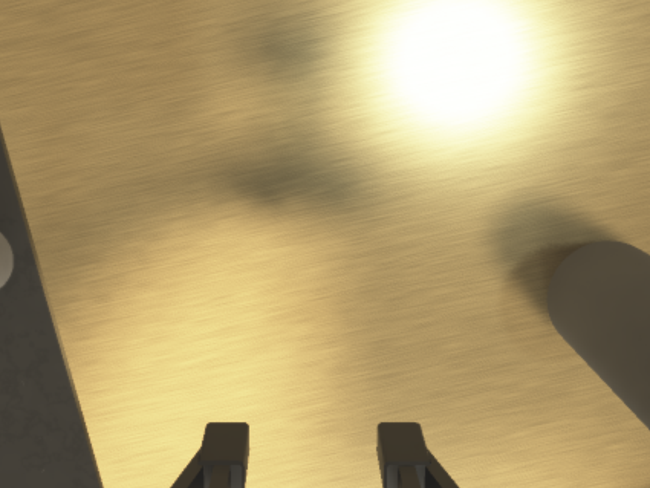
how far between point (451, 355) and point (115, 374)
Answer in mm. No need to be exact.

Estimated: 116 millimetres.

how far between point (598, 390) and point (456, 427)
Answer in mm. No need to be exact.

Estimated: 50 millimetres.

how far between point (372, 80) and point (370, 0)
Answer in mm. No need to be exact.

Estimated: 25 millimetres.

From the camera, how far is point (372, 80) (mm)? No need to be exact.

Its depth is about 266 millimetres.

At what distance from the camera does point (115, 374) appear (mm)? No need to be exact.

It's 285 millimetres away.

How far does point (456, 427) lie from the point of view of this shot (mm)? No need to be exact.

295 millimetres from the camera.

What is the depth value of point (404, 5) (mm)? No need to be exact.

Looks like 261 millimetres.

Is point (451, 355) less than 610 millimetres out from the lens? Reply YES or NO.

YES

